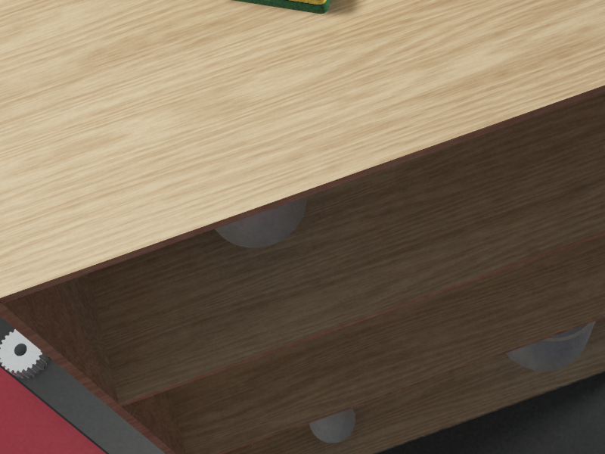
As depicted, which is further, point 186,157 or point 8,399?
point 8,399

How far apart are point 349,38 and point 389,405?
52.6 cm

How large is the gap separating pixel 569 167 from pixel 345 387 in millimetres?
250

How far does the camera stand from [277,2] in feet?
1.521

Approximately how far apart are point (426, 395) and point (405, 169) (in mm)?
354

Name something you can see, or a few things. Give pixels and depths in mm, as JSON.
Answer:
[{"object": "gear", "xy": [19, 360], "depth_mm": 964}]

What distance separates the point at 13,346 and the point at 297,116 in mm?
628

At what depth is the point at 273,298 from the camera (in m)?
0.594

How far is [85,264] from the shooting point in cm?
42.3

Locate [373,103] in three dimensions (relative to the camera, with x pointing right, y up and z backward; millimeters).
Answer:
(32, 56, -438)

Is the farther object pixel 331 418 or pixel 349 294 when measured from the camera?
pixel 331 418

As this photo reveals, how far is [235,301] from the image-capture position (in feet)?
1.955

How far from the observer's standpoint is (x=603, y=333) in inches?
35.95

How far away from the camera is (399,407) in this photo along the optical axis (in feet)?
2.981

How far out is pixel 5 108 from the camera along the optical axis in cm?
46.4

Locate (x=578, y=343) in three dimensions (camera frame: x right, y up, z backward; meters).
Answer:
(0.242, -0.102, -0.850)

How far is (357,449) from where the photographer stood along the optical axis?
89.7 centimetres

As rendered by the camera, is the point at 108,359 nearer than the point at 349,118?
No
